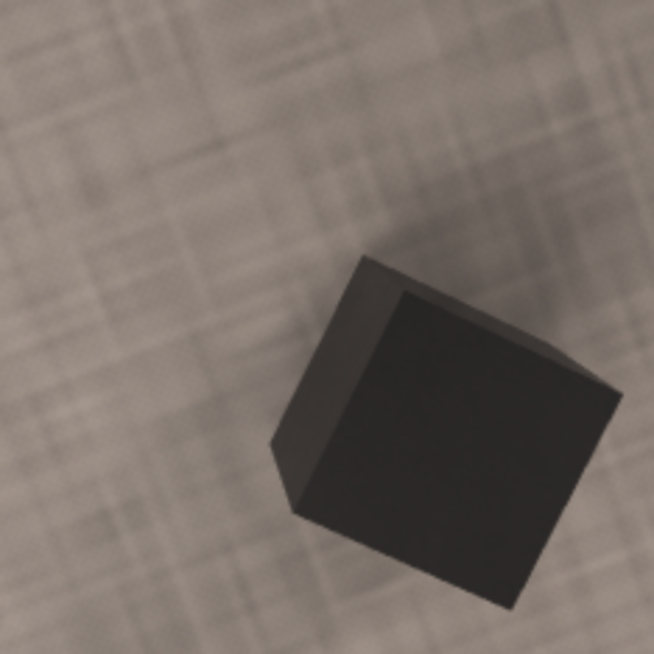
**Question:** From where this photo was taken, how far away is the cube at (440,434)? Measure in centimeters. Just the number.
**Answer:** 19.7

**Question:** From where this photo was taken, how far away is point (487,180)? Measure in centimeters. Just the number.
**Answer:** 22.8

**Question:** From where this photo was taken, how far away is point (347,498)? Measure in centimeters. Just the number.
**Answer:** 19.7

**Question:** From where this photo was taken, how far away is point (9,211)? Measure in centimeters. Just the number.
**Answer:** 21.8

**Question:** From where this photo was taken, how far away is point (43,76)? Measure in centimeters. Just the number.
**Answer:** 21.4

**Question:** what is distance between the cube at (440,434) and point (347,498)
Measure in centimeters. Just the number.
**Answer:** 1.6

